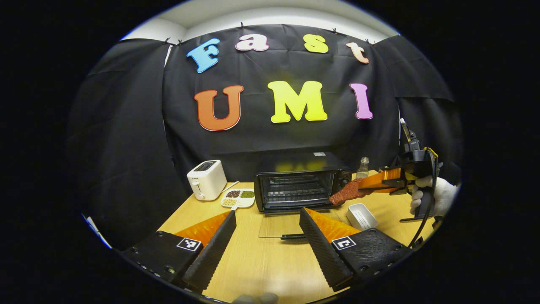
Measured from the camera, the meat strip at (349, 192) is 27.3 cm away.
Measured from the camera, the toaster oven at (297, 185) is 55.2 cm away.
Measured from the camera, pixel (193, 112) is 68.0 cm away.
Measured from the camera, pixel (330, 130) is 71.1 cm away.
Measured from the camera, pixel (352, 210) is 37.2 cm away.
